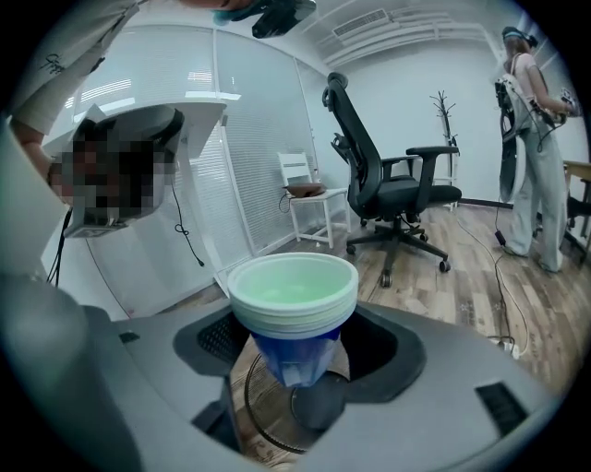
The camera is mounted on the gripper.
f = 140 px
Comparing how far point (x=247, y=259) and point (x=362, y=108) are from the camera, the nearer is point (x=247, y=259).
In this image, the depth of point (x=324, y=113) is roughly 1.61 m.
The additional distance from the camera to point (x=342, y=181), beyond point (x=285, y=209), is 0.71 m.
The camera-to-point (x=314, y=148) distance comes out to 1.53 m.
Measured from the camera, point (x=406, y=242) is 0.71 m away.
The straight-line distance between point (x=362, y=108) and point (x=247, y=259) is 2.94 m.
